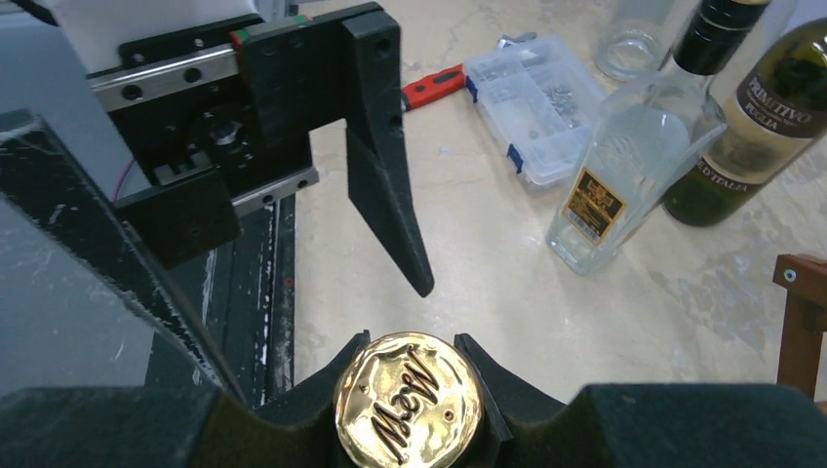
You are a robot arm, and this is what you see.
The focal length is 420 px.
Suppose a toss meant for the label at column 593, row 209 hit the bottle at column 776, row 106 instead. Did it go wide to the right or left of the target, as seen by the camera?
right

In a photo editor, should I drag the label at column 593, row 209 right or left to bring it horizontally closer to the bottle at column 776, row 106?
right

